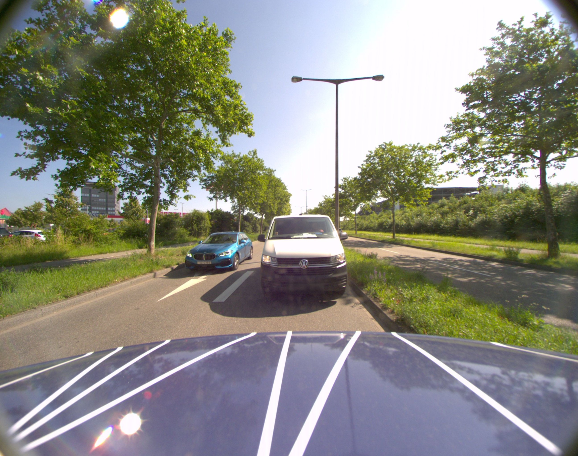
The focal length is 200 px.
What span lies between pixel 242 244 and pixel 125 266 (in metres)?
4.04

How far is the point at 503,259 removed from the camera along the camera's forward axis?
950cm

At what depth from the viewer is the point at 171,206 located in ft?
38.0

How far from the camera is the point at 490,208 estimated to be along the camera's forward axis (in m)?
24.4

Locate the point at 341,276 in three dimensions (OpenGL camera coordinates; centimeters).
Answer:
(102, -93, -406)

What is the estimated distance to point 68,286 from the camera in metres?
5.13

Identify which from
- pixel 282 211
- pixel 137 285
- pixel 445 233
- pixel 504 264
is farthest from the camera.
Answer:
pixel 282 211

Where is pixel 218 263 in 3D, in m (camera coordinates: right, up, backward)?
(-2.47, -1.14, -6.96)

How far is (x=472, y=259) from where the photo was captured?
10814 mm

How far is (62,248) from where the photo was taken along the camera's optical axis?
470 inches

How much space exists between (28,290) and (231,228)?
34.0 meters

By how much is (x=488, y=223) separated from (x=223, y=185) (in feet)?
98.9

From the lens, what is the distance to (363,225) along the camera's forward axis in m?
66.5

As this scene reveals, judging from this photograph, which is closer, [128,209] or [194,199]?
[194,199]

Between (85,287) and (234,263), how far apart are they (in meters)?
3.91

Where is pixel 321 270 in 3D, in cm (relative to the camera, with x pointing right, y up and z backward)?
(60, -78, -393)

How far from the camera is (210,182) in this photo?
22233 mm

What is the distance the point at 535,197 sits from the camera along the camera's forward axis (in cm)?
2125

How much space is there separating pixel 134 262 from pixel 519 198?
37211 millimetres

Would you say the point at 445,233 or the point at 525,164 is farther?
the point at 445,233

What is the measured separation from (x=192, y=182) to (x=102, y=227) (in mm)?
8079

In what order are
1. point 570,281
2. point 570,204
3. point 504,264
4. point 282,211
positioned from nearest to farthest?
point 570,281 < point 504,264 < point 570,204 < point 282,211

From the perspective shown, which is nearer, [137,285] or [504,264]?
[137,285]
